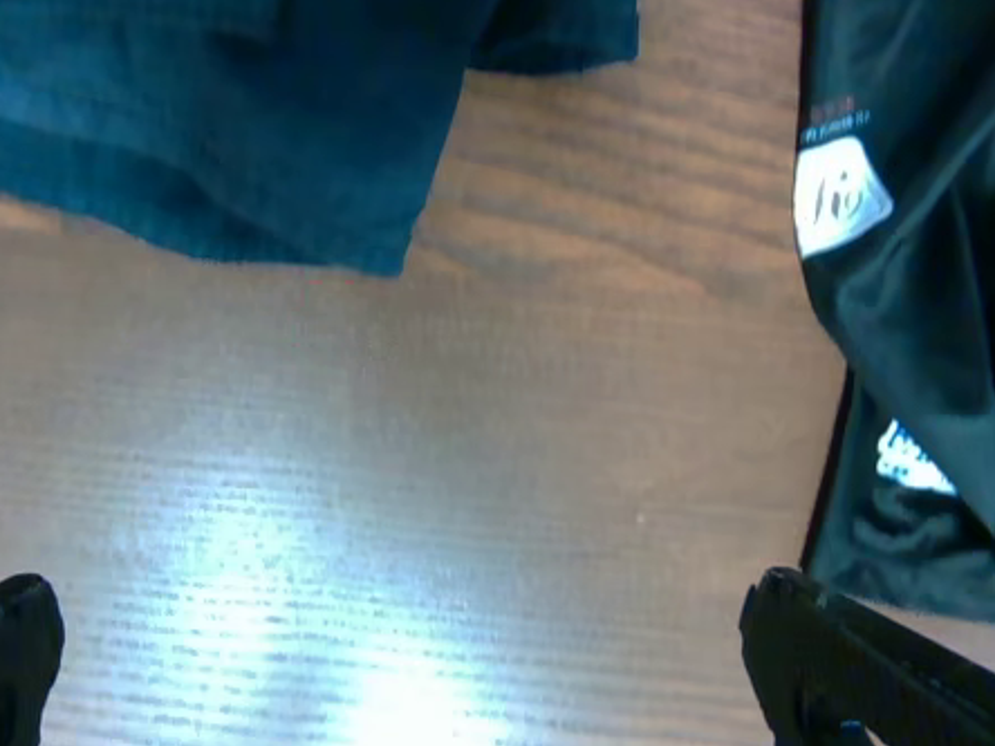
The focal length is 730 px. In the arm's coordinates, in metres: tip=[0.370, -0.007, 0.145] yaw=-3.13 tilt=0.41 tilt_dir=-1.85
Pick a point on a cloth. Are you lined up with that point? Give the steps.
Cloth: pixel (191, 92)
Spot straight below the gripper: (344, 422)
Offset right in the picture ≈ -0.046 m
Offset up in the picture ≈ 0.100 m
Picture right, in the arm's axes = (cos(yaw), sin(yaw)) = (cos(-3.13), sin(-3.13)) = (-1.000, -0.012)
Picture up, in the arm's axes = (-sin(yaw), cos(yaw)) = (0.012, -1.000)
Move = offset right * picture right + offset up * picture up = -0.046 * (-1.000, -0.012) + 0.100 * (0.012, -1.000) = (0.047, -0.099) m
Goal = tip + move = (0.370, -0.007) + (0.047, -0.099) = (0.417, -0.106) m
Distance to move = sqrt(0.047^2 + (-0.099)^2) = 0.110 m
Lined up (within 0.02 m)? 0.110 >= 0.02, so no
